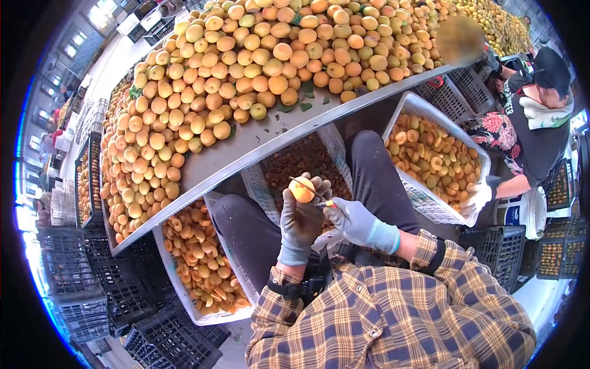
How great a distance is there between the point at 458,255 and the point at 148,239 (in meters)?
1.40

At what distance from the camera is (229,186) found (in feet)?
3.21

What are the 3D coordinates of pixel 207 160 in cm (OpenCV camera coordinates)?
(-29.4, -5.5, 50.7)

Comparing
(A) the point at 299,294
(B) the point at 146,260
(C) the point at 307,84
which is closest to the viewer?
(A) the point at 299,294

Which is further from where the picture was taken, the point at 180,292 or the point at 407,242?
the point at 180,292

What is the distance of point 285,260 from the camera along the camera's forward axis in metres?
0.35

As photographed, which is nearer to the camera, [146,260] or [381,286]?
[381,286]

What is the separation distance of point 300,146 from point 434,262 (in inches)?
30.13

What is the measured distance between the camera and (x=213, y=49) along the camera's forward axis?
0.39m

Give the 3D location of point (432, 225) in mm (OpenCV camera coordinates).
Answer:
(684, 257, 837)

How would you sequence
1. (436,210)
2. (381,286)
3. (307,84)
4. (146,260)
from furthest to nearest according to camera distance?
(146,260), (436,210), (307,84), (381,286)

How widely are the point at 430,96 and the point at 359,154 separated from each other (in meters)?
0.86

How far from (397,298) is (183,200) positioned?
51.4 centimetres

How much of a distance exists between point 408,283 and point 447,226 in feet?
2.82

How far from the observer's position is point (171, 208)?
1.369ft

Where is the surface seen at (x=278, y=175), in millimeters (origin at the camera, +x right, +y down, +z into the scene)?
(-126, -14, 864)

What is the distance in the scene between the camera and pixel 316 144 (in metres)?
0.90

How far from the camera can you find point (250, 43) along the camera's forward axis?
396 millimetres

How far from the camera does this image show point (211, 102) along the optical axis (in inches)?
18.59

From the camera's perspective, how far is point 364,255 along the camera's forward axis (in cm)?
37.2

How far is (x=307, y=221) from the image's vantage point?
1.200 ft

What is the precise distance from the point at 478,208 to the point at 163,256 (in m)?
1.32

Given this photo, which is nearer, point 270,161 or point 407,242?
point 407,242
